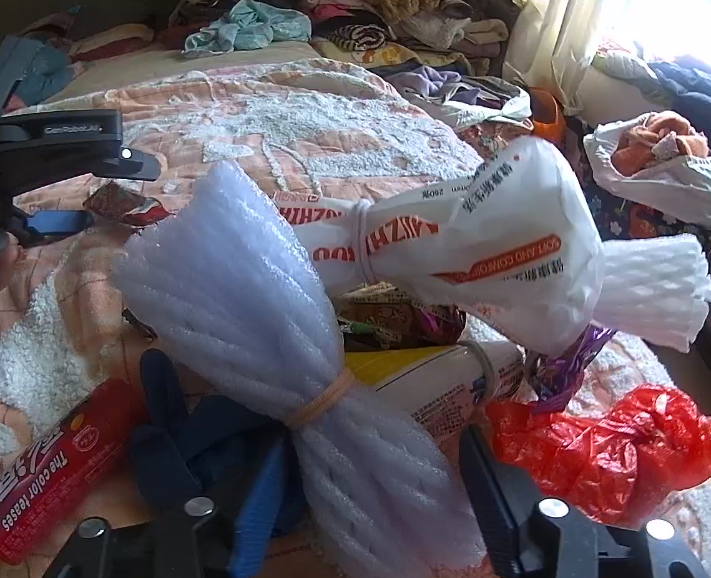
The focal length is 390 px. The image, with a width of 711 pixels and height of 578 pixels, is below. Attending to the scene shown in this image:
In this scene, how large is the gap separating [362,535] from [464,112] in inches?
46.89

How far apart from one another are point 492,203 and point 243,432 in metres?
0.102

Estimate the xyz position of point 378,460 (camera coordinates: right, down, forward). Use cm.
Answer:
(0.6, 4.3, 9.0)

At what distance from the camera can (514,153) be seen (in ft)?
0.337

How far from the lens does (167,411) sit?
0.397 feet

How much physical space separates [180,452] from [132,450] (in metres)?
0.023

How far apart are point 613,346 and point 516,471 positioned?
0.171 metres

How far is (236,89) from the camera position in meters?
0.486

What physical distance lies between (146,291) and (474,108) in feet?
3.955

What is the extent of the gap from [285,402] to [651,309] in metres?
0.133

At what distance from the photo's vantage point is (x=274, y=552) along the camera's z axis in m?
0.105

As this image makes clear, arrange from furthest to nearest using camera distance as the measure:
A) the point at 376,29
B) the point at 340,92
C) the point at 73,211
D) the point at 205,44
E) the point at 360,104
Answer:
the point at 376,29, the point at 205,44, the point at 340,92, the point at 360,104, the point at 73,211

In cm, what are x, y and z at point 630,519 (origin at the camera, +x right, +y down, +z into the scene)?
(11.6, 9.3, 10.7)

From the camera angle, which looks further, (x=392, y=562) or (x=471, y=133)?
(x=471, y=133)

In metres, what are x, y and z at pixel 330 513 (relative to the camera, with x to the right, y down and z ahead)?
(-0.007, 0.059, 0.089)

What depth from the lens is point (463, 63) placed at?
1390 mm

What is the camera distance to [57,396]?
0.132m

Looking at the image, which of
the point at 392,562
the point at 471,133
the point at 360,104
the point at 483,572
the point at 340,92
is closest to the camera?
the point at 392,562

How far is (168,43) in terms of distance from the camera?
1.052m

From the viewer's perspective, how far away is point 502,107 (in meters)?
1.127

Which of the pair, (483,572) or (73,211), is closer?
(483,572)

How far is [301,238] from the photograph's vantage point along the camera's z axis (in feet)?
0.426

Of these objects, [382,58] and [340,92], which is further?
[382,58]
